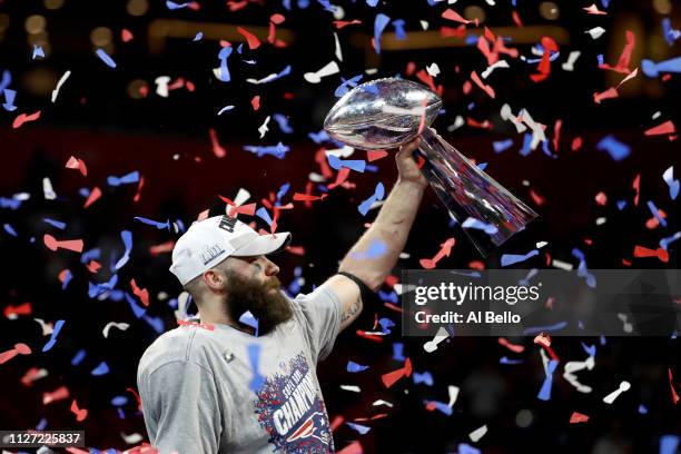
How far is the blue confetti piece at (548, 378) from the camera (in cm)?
751.6
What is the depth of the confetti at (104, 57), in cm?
824.2
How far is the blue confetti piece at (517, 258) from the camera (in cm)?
749.2
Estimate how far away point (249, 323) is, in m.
4.344
